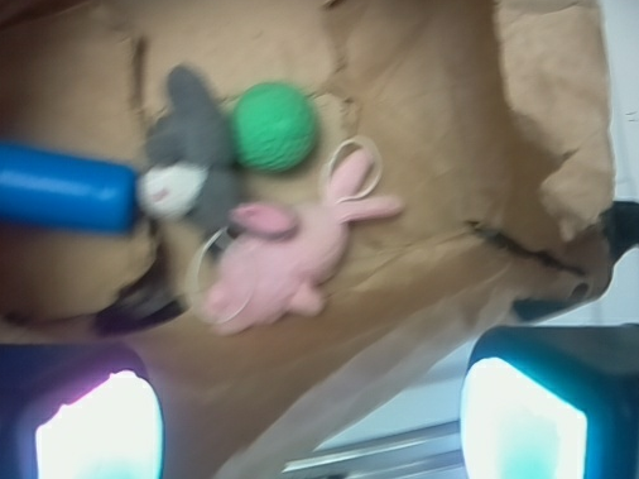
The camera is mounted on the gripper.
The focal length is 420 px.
> how wide the green ball at [273, 115] is?
(A) 22 mm
(B) 39 mm
B
> For the log: distance between the shallow brown paper-bag nest at [442, 42] and the pink plush rabbit at [291, 248]?
(A) 480 mm
(B) 134 mm
(C) 908 mm
(D) 254 mm
B
> Order the shallow brown paper-bag nest at [442, 42] and the blue cylinder at [4, 181] by distance to the camera: which is closest?
(A) the blue cylinder
(B) the shallow brown paper-bag nest
A
